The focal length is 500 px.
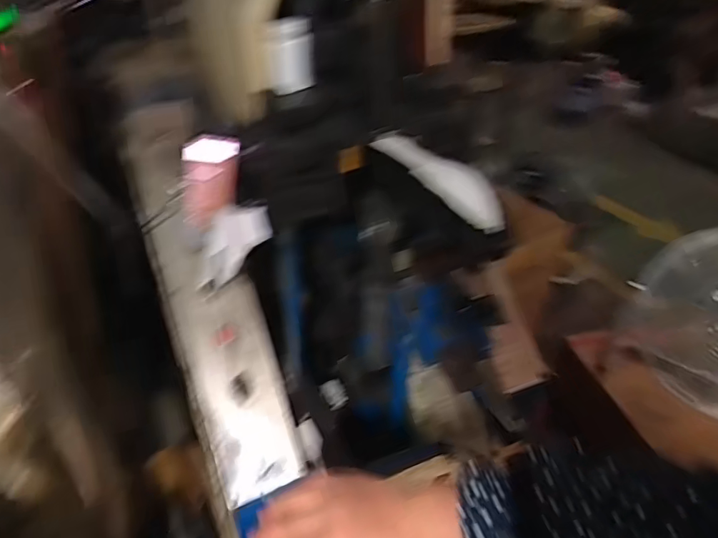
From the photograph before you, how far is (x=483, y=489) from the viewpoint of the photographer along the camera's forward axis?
40.8 centimetres

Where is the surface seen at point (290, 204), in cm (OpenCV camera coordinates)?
(-11.4, -10.7, 82.2)

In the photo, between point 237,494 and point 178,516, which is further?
point 178,516

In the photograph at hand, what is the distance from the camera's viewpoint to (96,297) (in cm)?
108.0

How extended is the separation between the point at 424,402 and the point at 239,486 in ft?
1.159

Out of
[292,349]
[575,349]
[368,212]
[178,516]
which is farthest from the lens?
[575,349]

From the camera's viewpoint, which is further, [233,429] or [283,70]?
[233,429]

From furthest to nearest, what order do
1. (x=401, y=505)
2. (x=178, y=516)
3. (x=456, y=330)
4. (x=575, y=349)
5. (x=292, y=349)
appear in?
1. (x=575, y=349)
2. (x=178, y=516)
3. (x=292, y=349)
4. (x=456, y=330)
5. (x=401, y=505)

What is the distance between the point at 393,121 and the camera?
0.746 meters

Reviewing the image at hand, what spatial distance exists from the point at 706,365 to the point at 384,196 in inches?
53.08

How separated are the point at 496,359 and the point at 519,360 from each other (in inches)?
1.89

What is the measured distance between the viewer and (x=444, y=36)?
763mm

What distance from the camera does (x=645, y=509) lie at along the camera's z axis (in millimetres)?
362

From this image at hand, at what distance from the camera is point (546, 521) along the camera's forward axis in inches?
15.03

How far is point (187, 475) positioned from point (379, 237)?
804 mm

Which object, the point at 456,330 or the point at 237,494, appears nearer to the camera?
the point at 456,330

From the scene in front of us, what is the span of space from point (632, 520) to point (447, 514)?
0.133m

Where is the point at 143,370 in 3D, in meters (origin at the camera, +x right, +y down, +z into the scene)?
(-0.618, 0.291, 1.417)

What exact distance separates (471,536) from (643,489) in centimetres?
13.2

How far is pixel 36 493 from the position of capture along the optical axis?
1.668 ft

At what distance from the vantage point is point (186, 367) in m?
0.857

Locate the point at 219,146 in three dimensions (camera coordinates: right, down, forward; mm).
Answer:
(-235, -206, 833)

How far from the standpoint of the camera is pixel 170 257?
2.933 feet
